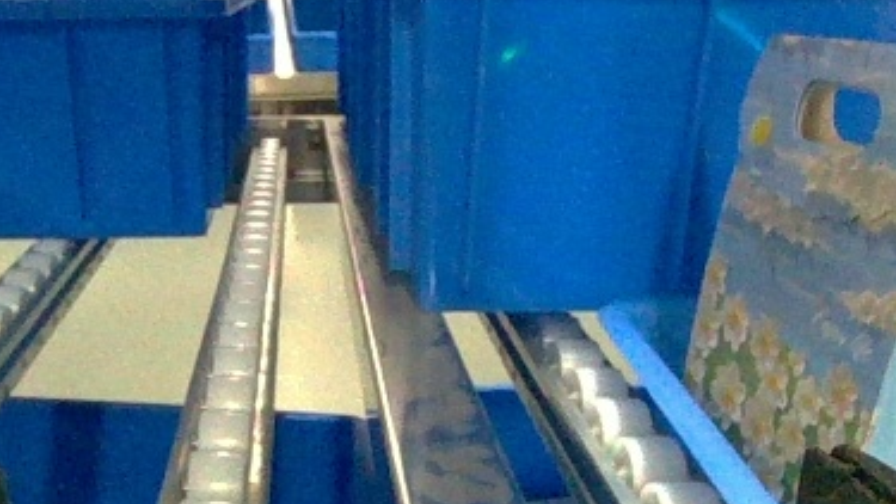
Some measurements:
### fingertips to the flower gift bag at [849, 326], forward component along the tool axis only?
16.4 centimeters

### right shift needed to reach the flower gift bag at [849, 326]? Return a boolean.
True

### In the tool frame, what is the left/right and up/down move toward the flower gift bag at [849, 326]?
15.0 centimeters right and 9.0 centimeters down

